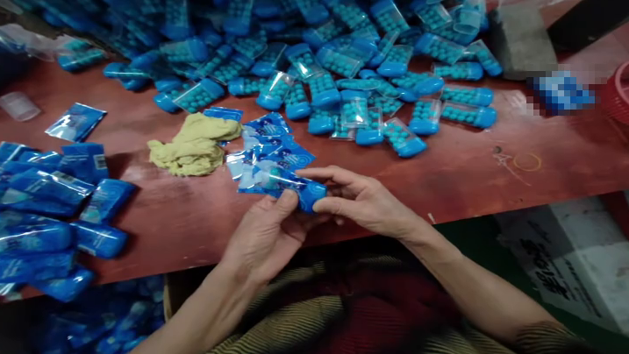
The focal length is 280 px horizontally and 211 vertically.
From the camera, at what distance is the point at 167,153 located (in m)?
0.369

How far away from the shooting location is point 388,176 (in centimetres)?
36.0

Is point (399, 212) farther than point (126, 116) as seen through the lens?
No

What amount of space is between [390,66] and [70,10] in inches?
16.69

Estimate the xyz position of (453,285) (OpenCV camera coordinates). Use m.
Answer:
(0.134, 0.136, 0.280)

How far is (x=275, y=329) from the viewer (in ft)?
0.875

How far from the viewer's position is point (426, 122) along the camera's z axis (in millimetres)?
368

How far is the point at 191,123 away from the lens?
0.374 meters

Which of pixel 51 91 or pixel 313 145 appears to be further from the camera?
pixel 51 91

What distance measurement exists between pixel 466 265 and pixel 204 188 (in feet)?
1.034

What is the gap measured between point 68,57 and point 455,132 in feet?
1.964

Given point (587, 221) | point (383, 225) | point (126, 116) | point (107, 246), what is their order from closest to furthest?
point (383, 225), point (107, 246), point (126, 116), point (587, 221)

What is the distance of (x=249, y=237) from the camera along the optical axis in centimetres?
24.8

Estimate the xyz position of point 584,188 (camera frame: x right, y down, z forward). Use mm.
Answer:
(346, 18, 354)

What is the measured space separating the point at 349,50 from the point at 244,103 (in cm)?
18.0

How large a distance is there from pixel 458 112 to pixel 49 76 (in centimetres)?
63.4

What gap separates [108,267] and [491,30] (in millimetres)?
679

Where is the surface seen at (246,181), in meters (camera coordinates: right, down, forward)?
(-0.088, 0.005, 0.365)

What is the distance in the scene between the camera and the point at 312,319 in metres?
0.278

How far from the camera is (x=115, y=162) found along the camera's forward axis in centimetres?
38.5

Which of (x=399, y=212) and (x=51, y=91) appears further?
(x=51, y=91)

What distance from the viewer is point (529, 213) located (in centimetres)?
82.8

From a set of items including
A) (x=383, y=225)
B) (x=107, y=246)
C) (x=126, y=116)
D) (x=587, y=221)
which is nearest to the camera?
(x=383, y=225)
